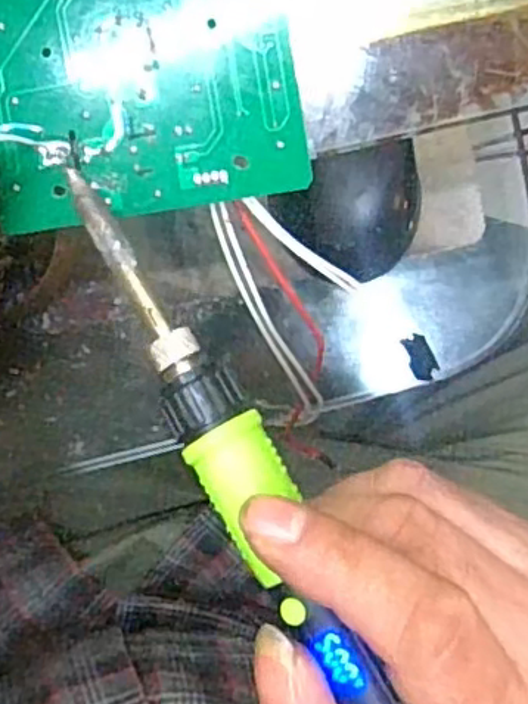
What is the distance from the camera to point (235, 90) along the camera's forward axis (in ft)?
0.735

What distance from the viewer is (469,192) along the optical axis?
37.9 cm

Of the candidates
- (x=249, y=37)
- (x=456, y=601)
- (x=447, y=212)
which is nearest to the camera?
(x=456, y=601)

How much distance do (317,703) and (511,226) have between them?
0.261 metres

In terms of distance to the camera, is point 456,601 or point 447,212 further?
point 447,212

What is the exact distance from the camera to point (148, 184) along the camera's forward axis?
0.760 ft

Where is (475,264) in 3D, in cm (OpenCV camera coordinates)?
(10.4, -4.3, 39.9)

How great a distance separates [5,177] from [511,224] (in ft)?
0.819

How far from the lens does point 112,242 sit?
223 mm

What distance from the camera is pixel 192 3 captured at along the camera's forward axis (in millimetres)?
220

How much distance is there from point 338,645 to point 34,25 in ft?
0.604

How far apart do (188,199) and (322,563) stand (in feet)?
0.348

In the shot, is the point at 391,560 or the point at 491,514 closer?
the point at 391,560

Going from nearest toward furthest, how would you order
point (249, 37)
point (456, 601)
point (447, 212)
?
point (456, 601), point (249, 37), point (447, 212)

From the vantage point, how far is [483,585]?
20.8 cm

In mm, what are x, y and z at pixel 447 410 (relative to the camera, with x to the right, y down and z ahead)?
(120, 37, 539)

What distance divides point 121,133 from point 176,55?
0.089ft

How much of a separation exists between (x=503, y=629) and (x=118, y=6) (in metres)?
0.192

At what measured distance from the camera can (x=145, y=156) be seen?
23.0 cm

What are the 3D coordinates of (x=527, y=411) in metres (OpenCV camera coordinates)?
(0.165, 0.037, 0.520)

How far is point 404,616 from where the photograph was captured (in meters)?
0.183

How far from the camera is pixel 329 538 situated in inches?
7.55
